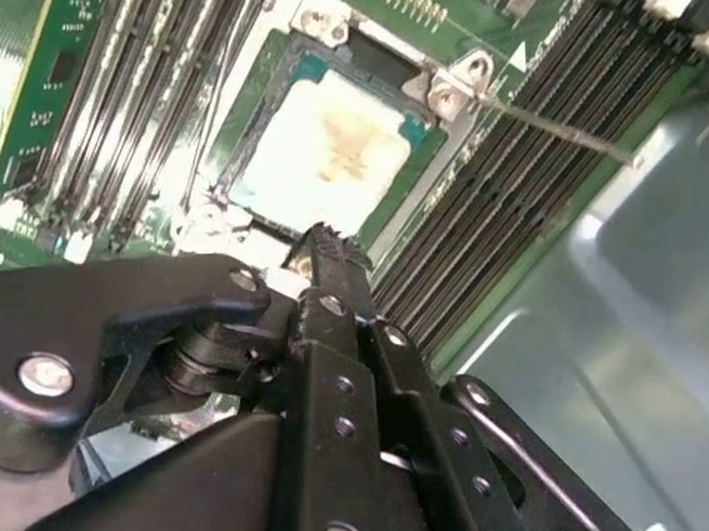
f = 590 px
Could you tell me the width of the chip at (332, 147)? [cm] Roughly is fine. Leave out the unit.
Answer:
4
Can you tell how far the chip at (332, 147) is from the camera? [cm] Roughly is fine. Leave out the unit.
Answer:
18
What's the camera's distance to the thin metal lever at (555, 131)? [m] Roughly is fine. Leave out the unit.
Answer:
0.19
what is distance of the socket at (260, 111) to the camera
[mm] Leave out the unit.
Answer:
184
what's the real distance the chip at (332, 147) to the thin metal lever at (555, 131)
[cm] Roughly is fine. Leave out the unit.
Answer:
7
